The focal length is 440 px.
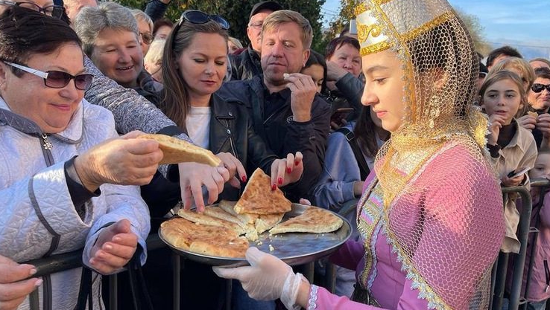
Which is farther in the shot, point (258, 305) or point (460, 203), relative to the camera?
point (258, 305)

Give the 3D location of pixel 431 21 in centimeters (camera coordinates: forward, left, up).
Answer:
(176, -63, 53)

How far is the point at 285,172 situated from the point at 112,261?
1.26 m

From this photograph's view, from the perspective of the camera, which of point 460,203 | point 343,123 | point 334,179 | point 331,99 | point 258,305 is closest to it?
point 460,203

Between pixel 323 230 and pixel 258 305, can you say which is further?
pixel 258 305

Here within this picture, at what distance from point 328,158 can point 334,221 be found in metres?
1.29

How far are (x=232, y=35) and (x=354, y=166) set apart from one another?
37.6 ft

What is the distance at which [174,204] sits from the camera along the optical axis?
8.39 ft

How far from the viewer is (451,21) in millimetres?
1777

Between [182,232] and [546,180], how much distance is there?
10.6 feet

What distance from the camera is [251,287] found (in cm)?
176

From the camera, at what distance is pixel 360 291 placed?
2179mm

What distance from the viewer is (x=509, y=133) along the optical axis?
3992mm

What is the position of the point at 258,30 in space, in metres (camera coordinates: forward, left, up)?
(4.98, 0.19, 1.42)

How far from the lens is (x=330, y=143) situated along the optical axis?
359cm

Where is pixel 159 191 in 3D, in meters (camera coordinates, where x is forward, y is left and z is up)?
(2.48, 0.64, -0.20)

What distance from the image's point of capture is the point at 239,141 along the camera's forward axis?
301 cm

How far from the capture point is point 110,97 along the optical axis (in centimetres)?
258

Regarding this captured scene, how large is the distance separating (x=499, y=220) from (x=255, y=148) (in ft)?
5.66

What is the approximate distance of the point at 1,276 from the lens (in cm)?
144

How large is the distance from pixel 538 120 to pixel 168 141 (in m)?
4.12

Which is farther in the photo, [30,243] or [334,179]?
[334,179]

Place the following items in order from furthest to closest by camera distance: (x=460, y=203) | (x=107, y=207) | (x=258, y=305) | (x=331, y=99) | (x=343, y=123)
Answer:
(x=331, y=99)
(x=343, y=123)
(x=258, y=305)
(x=107, y=207)
(x=460, y=203)
